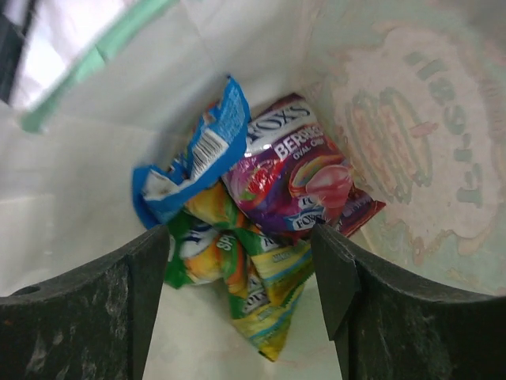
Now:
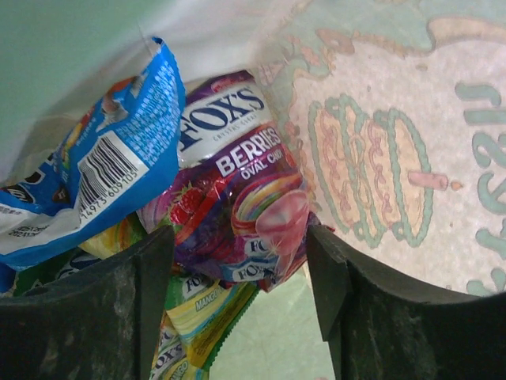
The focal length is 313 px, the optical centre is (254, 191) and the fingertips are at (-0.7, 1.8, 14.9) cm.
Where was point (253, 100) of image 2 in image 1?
[301, 111]
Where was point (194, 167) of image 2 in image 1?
[260, 154]
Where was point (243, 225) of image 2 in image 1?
[297, 189]
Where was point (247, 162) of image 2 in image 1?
[296, 147]
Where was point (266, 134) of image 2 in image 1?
[311, 130]
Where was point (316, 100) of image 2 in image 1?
[347, 101]
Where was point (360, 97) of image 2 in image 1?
[368, 88]
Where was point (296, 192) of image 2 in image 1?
[336, 166]
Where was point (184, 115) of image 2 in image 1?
[252, 124]
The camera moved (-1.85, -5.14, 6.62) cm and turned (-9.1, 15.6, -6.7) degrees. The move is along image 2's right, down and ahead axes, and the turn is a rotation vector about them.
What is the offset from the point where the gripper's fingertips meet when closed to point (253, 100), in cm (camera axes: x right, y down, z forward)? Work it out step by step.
Same point in image 1: (301, 111)
Lens distortion: small
Corrected for the turn = (301, 111) rotated by (9.1, -15.6, 6.7) degrees = (228, 57)
Shift in y = 57 - 100 = -43 px
Pixels from centre = 57 - 191 = -134 px
Depth = (focal length × move down - pixels from centre × move ahead) / shift = (313 × (-5.14) - (-134) × 6.62) / (-43) = (-1608.82 - (-887.08)) / (-43) = -721.74 / (-43) = 16.8 cm
Right of the camera = (x - centre x) × depth / focal length = (253 - 254) × 16.8 / 313 = -0.1 cm
Down from the camera = (y - centre y) × depth / focal length = (100 - 191) × 16.8 / 313 = -4.9 cm
From the fingertips = (right, down, depth) - fingertips = (-0.1, -4.9, 16.8) - (-0.7, 1.8, 14.9) = (0.6, -6.7, 1.9) cm
Would the fingertips close on that exact spot? no
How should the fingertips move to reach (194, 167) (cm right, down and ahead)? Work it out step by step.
Same point in image 1: (260, 154)
Lens distortion: small
Corrected for the turn = (260, 154) rotated by (9.1, -15.6, 6.7) degrees = (180, 96)
Shift in y = 96 - 167 = -71 px
Pixels from centre = 96 - 191 = -95 px
Depth = (focal length × move down - pixels from centre × move ahead) / shift = (313 × (-5.14) - (-95) × 6.62) / (-71) = (-1608.82 - (-628.9)) / (-71) = -979.92 / (-71) = 13.8 cm
Right of the camera = (x - centre x) × depth / focal length = (194 - 254) × 13.8 / 313 = -2.6 cm
Down from the camera = (y - centre y) × depth / focal length = (167 - 191) × 13.8 / 313 = -1.1 cm
From the fingertips = (right, down, depth) - fingertips = (-2.6, -1.1, 13.8) - (-0.7, 1.8, 14.9) = (-1.9, -2.9, -1.1) cm
Would the fingertips close on that exact spot? no
